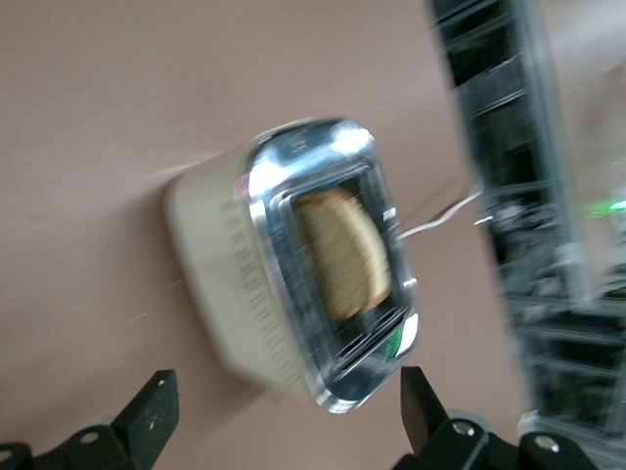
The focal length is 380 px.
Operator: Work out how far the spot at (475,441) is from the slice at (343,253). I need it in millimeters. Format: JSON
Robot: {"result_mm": 202}
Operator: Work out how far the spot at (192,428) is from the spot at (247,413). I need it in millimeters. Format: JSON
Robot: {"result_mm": 70}
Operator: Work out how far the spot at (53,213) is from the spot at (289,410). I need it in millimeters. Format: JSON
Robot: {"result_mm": 356}
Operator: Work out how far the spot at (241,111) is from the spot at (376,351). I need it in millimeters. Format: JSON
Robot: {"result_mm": 327}
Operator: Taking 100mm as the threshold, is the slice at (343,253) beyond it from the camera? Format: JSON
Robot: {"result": true}
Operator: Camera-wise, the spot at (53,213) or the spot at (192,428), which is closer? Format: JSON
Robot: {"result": "spot at (53,213)"}
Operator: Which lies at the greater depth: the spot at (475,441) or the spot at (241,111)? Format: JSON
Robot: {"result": "spot at (241,111)"}
